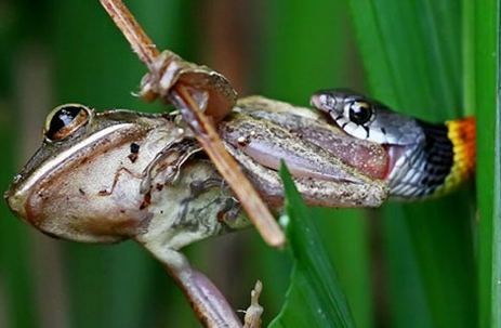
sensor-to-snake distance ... 243 mm
